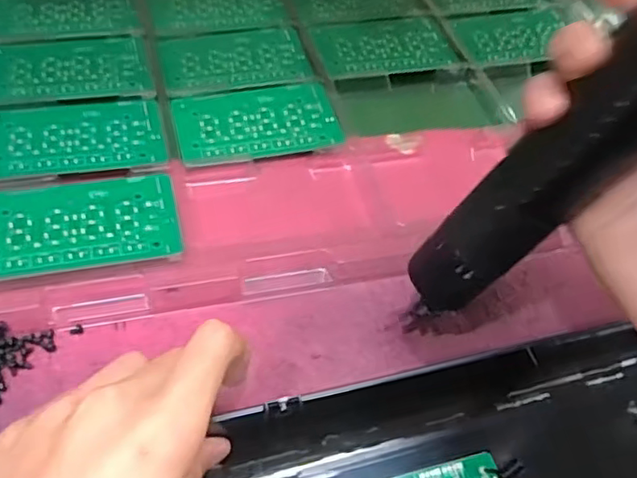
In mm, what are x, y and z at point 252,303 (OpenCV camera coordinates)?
(-36, 35, 328)

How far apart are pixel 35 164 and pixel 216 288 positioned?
0.13m

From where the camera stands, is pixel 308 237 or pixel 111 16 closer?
pixel 308 237

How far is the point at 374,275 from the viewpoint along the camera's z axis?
353 mm

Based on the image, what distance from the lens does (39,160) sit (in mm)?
349

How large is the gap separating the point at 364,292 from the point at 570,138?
0.491ft

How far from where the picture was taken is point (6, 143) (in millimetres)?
352

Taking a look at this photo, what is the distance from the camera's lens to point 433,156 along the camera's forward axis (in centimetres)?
41.0

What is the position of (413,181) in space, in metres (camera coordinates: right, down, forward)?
(0.059, -0.036, 0.392)

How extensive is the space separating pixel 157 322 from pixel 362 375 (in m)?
0.11

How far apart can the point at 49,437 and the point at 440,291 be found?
171 mm

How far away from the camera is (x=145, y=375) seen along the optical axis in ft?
0.72

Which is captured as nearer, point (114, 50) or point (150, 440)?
point (150, 440)

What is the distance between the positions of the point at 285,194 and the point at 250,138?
0.160 ft

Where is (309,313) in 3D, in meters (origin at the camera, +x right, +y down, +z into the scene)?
(-0.006, 0.040, 0.333)

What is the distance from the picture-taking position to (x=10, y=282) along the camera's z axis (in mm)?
304

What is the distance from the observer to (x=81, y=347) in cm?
30.0

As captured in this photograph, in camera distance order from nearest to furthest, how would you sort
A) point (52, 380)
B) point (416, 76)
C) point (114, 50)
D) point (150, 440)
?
point (150, 440), point (52, 380), point (114, 50), point (416, 76)

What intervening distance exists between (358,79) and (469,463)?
0.27m

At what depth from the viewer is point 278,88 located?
16.53 inches

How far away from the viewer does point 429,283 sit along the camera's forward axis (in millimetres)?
283

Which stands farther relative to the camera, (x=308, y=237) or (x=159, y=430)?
(x=308, y=237)

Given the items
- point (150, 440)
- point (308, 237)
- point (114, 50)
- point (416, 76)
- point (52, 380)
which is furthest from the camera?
point (416, 76)
